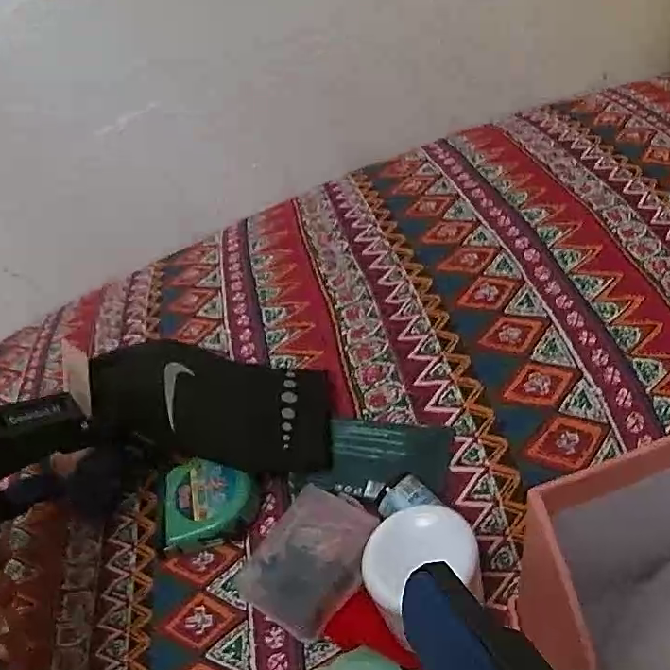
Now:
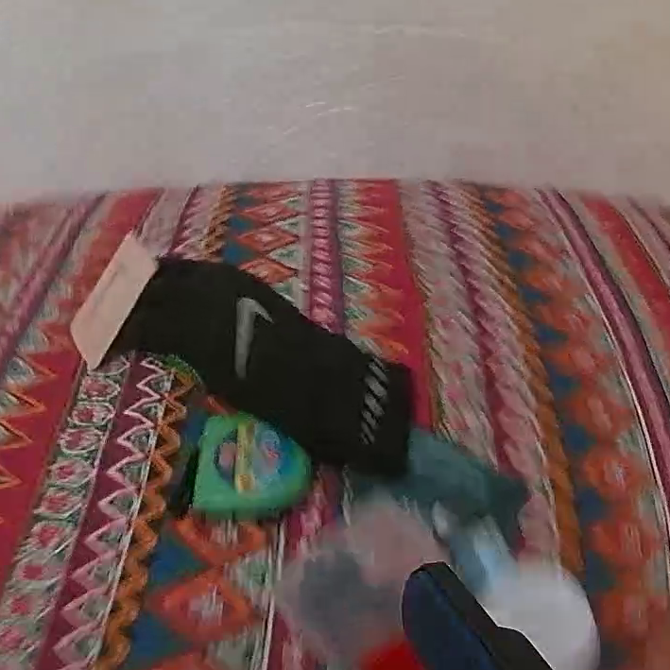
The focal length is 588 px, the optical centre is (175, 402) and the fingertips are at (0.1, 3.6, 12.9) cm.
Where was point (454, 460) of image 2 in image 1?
[372, 435]
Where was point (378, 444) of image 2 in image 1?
[296, 446]
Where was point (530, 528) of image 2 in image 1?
[457, 467]
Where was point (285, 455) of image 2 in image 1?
[229, 480]
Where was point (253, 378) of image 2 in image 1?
[187, 429]
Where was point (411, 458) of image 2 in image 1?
[335, 446]
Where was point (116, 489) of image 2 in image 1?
[116, 551]
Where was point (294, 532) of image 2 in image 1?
[256, 541]
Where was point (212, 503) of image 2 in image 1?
[181, 539]
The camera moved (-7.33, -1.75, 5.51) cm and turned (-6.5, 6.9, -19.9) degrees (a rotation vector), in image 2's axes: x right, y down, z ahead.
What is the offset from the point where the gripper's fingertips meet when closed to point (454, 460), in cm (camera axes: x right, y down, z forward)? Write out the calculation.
In image 1: (372, 435)
Lens distortion: too large to triangulate
Depth by eye ~ 27.0 cm
Right of the camera ~ 13.9 cm
Down from the camera ~ 2.9 cm
From the fingertips = (right, down, depth) - fingertips = (13.9, 2.9, 27.0) - (0.1, 3.6, 12.9) = (13.8, -0.7, 14.1) cm
Between the fingers? no
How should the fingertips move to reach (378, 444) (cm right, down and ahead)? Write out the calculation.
In image 1: (296, 446)
Lens distortion: small
Without the rotation = (296, 446) rotated by (6.5, -6.9, 19.9) degrees = (214, 406)
Shift in x = 214 - 378 = -164 px
Pixels from centre = 214 - 175 = 39 px
Depth = (focal length * move right - pixels from centre * move ahead) / shift = (588 * (-7.33) - 39 * 5.51) / (-164) = (-4310.04 - 214.89) / (-164) = -4524.93 / (-164) = 27.6 cm
Right of the camera ~ 9.9 cm
Down from the camera ~ 2.0 cm
From the fingertips = (right, down, depth) - fingertips = (9.9, 2.0, 27.6) - (0.1, 3.6, 12.9) = (9.8, -1.6, 14.7) cm
Between the fingers? no
